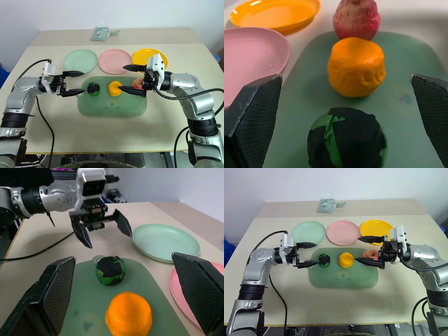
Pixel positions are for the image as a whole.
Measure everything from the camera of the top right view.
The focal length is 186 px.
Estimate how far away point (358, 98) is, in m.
0.217
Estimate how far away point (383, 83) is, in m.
0.232
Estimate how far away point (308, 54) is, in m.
0.294
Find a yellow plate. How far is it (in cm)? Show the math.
Pixel: (276, 11)
Endpoints: (230, 14), (316, 14)
Span in pixels = 316 - 230 = 86 px
Real span ~ 19.2 cm
Depth = focal length * real span / span in pixels = 186 * 19.2 / 86 = 41.5 cm
